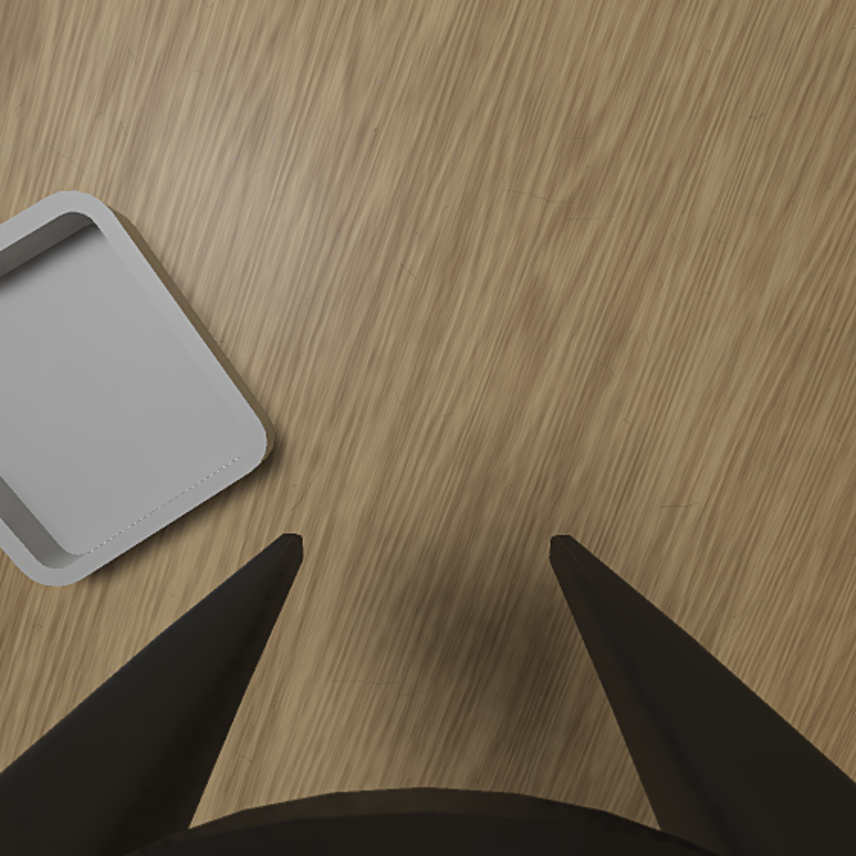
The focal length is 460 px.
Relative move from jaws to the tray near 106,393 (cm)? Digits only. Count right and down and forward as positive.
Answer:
-14.4, -2.6, 8.6
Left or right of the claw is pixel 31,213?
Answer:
left
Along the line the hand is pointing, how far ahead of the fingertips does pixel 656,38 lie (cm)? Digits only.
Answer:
15.1
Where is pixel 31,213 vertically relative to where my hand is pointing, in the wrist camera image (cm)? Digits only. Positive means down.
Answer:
-9.9
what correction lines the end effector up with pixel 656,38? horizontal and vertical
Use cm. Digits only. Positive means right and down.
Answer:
11.1, -18.6
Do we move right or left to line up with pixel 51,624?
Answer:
left
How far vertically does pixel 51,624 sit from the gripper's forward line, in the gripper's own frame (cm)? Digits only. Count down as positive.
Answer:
8.2
